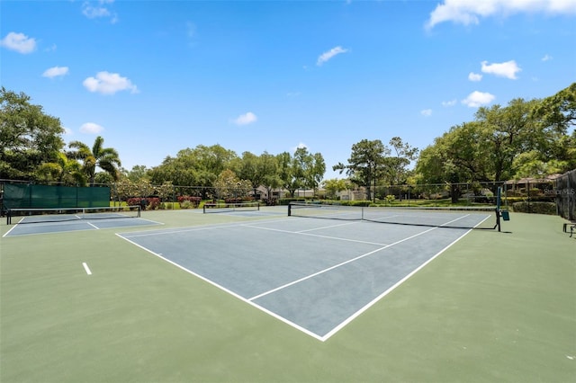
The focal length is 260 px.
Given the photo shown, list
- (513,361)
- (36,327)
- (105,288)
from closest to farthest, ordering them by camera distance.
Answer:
1. (513,361)
2. (36,327)
3. (105,288)

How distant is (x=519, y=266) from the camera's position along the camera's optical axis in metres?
6.84

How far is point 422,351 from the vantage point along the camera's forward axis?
10.2 ft

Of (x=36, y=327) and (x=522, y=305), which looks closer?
(x=36, y=327)

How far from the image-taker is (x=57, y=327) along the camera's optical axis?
3723mm

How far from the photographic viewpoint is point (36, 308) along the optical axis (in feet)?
14.3

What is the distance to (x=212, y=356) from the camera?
3.04 m

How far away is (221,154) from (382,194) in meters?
40.8

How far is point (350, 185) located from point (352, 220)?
49438 mm

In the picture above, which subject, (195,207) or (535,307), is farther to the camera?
(195,207)

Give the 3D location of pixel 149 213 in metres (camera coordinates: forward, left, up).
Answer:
(25.30, 13.30, -2.12)

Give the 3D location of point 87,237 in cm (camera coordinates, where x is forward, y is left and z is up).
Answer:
(1126, 858, -199)

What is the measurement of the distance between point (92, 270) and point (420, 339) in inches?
286

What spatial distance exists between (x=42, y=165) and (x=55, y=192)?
3688 mm

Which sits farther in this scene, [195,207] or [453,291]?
[195,207]

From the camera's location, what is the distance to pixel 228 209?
3250cm

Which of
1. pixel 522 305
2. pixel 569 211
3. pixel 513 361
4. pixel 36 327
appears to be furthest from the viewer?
pixel 569 211

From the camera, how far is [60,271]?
6.45 metres

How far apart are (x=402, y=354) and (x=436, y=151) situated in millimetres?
41246

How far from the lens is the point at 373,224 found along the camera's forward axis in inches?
638

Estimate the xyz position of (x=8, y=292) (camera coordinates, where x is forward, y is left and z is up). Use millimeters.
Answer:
(5098, 5421, -1964)

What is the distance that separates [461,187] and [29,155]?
55805 mm

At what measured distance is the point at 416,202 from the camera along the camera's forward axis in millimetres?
43594
